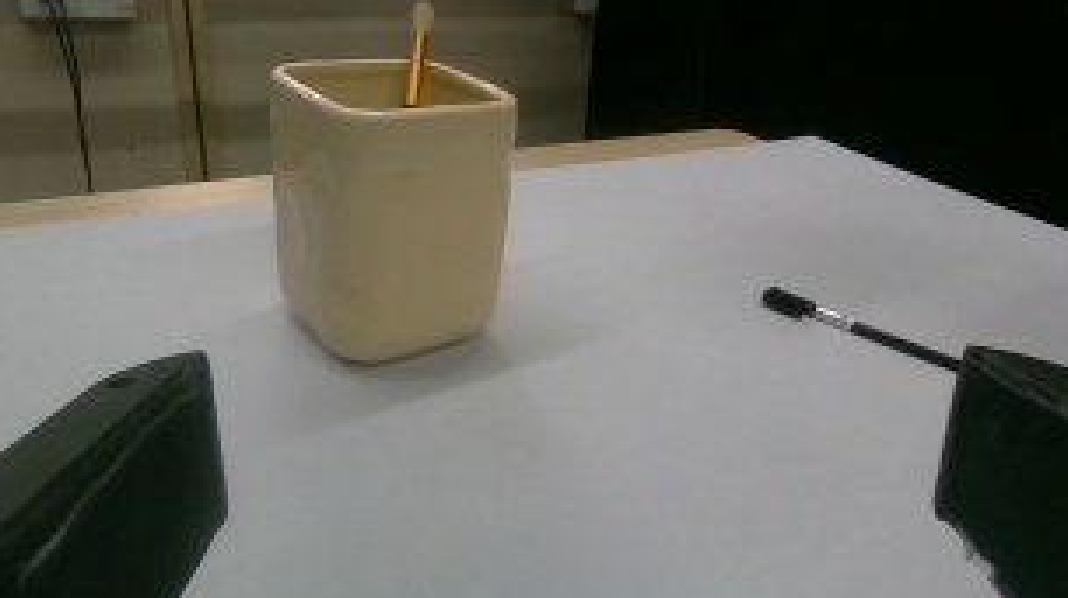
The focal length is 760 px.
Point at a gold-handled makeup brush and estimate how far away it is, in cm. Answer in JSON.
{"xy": [425, 15], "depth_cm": 34.1}
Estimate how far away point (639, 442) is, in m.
0.299
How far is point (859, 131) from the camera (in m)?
1.299
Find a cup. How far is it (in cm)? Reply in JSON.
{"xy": [386, 169], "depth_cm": 27.5}
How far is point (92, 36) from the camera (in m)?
1.288
